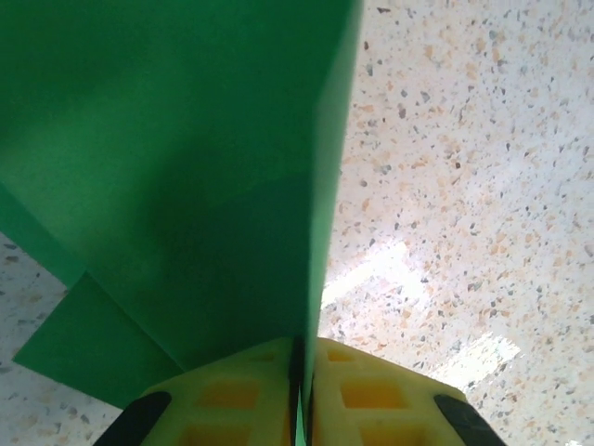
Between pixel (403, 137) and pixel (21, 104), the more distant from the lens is pixel (403, 137).
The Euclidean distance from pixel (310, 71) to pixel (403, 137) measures 36 mm.
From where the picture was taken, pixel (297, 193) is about 105 mm away.
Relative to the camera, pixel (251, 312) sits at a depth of 104 mm.
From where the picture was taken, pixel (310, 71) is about 103 mm away.
